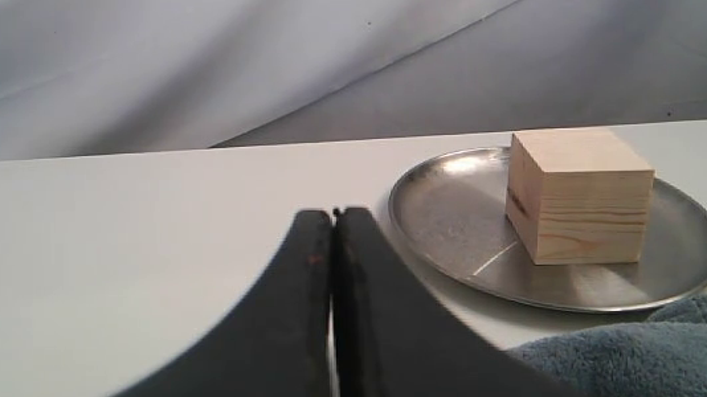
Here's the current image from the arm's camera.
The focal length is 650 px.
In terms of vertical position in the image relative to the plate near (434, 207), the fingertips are further down.
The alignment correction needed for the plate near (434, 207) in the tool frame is 0.075 m right and 0.156 m down.
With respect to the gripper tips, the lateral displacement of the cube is 0.142 m right.
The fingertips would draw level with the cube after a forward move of 0.230 m.
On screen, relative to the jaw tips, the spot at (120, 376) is lower.
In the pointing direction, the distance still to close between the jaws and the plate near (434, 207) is 0.308 m.
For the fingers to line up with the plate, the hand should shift 0.075 m right.
